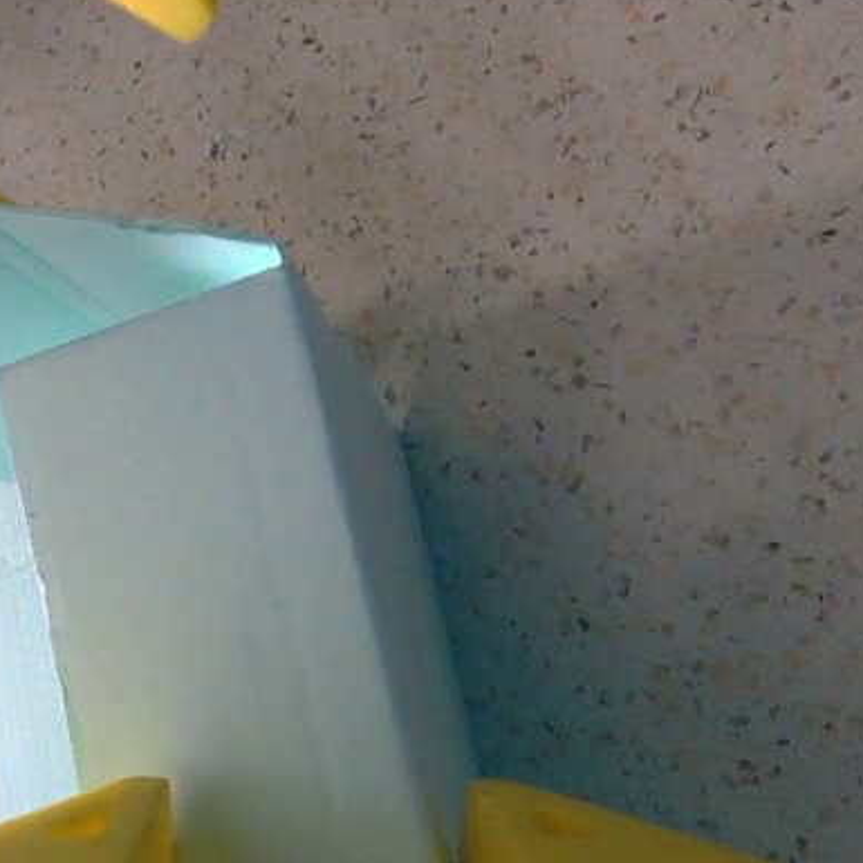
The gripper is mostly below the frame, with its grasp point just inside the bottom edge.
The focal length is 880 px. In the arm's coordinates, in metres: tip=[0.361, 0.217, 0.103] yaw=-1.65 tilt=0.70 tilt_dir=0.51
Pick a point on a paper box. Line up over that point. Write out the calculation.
Paper box: pixel (214, 601)
Spot straight below the gripper: (319, 823)
Gap right in the image ≈ -0.011 m
Gap up in the image ≈ 0.023 m
Image right, in the arm's axes = (cos(yaw), sin(yaw)) = (cos(-1.65), sin(-1.65)) = (-0.079, -0.997)
Image up, in the arm's axes = (-sin(yaw), cos(yaw)) = (0.997, -0.079)
Move = gap right × image right + gap up × image up = -0.011 × (-0.079, -0.997) + 0.023 × (0.997, -0.079) = (0.024, 0.009) m
Goal = tip + move = (0.361, 0.217) + (0.024, 0.009) = (0.385, 0.226) m
Distance to move = √(0.024² + 0.009²) = 0.026 m
Lined up before moving (within 0.02 m)? 0.026 ≥ 0.02, so no
